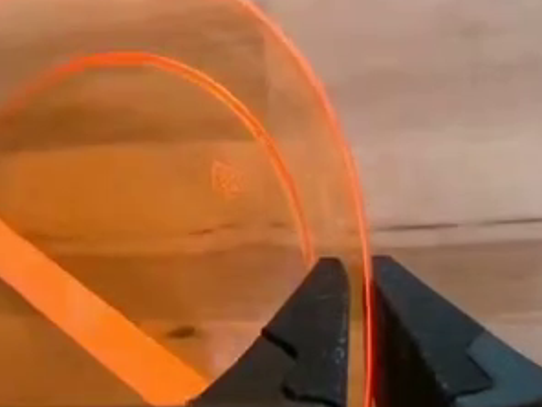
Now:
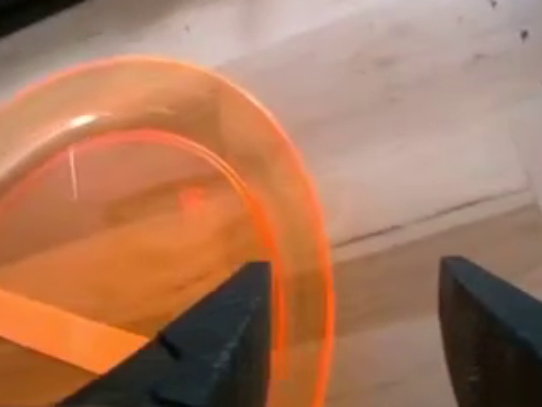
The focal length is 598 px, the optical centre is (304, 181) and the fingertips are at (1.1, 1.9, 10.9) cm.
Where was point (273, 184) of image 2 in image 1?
[311, 148]
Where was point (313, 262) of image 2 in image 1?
[345, 246]
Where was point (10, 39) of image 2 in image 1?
out of view
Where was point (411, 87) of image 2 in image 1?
[493, 68]
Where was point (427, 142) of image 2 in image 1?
[497, 139]
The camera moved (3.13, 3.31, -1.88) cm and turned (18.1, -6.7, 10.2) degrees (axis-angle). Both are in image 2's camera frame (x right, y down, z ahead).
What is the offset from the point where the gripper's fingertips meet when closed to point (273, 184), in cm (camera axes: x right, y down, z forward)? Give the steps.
In image 1: (311, 148)
Lens distortion: small
Corrected for the turn = (311, 148) rotated by (-18.1, 6.7, -10.2) degrees = (394, 333)
Parallax in y = 333 − 184 = 149 px
Pixels from centre = 333 − 181 = 152 px
Depth = (focal length × move down − pixels from centre × move ahead) / parallax = (598 × 3.31 − 152 × (-1.88)) / 149 = (1979.38 − (-285.76)) / 149 = 2265.14 / 149 = 15.2 cm
Right of the camera = (x − centre x) × depth / focal length = (273 − 304) × 15.2 / 598 = -0.8 cm
Down from the camera = (y − centre y) × depth / focal length = (184 − 181) × 15.2 / 598 = 0.1 cm
From the fingertips = (right, down, depth) − fingertips = (-0.8, 0.1, 15.2) − (1.1, 1.9, 10.9) = (-1.9, -1.8, 4.3) cm
Between the fingers? no
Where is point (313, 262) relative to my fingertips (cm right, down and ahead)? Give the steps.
In image 1: (345, 246)
Lens distortion: small
Corrected for the turn = (345, 246) rotated by (-18.1, 6.7, -10.2) degrees = (453, 437)
Parallax in y = 437 − 262 = 175 px
Pixels from centre = 437 − 181 = 256 px
Depth = (focal length × move down − pixels from centre × move ahead) / parallax = (598 × 3.31 − 256 × (-1.88)) / 175 = (1979.38 − (-481.28)) / 175 = 2460.66 / 175 = 14.1 cm
Right of the camera = (x − centre x) × depth / focal length = (313 − 304) × 14.1 / 598 = 0.2 cm
Down from the camera = (y − centre y) × depth / focal length = (262 − 181) × 14.1 / 598 = 1.9 cm
From the fingertips = (right, down, depth) − fingertips = (0.2, 1.9, 14.1) − (1.1, 1.9, 10.9) = (-0.9, 0.0, 3.2) cm
Between the fingers? no
